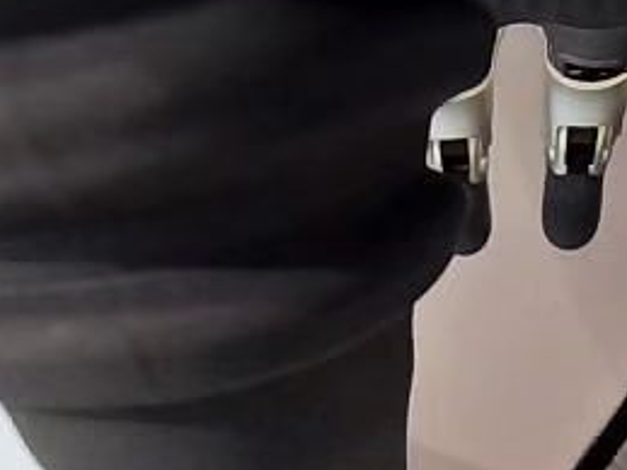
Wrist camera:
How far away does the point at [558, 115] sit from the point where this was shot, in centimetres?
The camera is 16.4 centimetres from the point at [558, 115].
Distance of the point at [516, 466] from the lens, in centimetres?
It's 96.9 centimetres away.
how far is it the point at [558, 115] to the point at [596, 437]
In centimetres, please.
Around 91.6 centimetres, point to point.
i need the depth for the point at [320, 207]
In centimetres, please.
5.2 centimetres.
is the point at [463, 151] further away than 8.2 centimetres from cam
yes
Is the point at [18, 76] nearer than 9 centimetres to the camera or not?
yes
